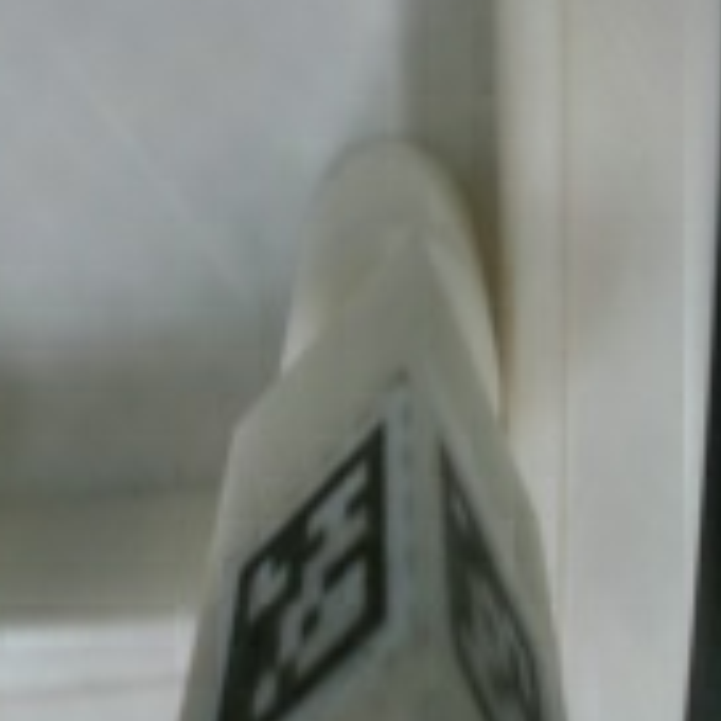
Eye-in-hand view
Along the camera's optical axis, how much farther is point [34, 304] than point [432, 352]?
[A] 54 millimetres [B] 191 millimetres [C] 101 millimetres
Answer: [A] 54 millimetres
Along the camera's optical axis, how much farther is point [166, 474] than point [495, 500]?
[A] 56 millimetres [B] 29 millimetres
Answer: [A] 56 millimetres
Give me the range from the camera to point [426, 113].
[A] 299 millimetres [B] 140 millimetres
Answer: [B] 140 millimetres
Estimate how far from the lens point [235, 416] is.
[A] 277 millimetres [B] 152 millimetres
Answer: [B] 152 millimetres
